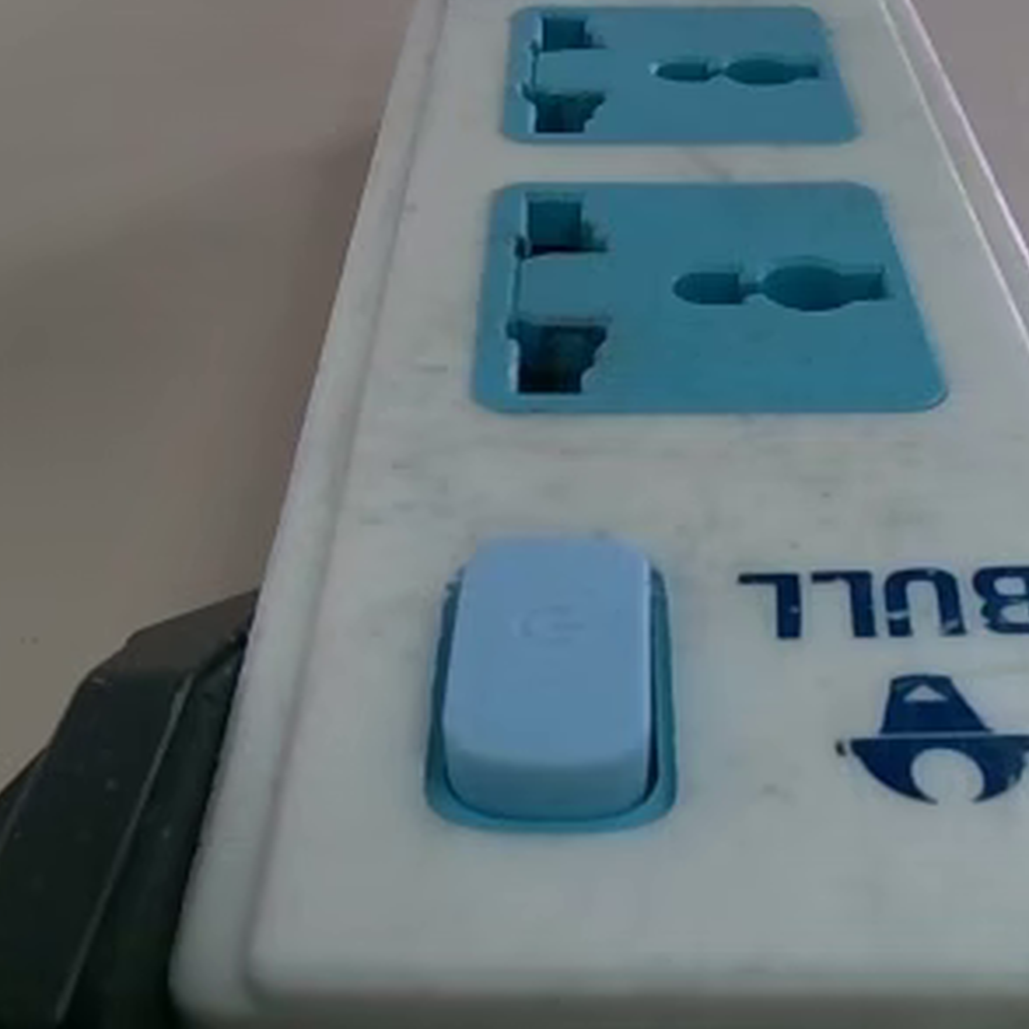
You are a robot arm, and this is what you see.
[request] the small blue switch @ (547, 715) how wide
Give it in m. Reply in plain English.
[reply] From the image, the width of the small blue switch @ (547, 715) is estimated at 0.011 m.
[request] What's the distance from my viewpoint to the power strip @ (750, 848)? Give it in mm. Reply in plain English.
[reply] From the viewpoint of this photo, the power strip @ (750, 848) is 67 mm away.
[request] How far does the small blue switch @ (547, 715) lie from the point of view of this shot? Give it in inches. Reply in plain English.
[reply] The small blue switch @ (547, 715) lies at roughly 2.7 in from the camera.
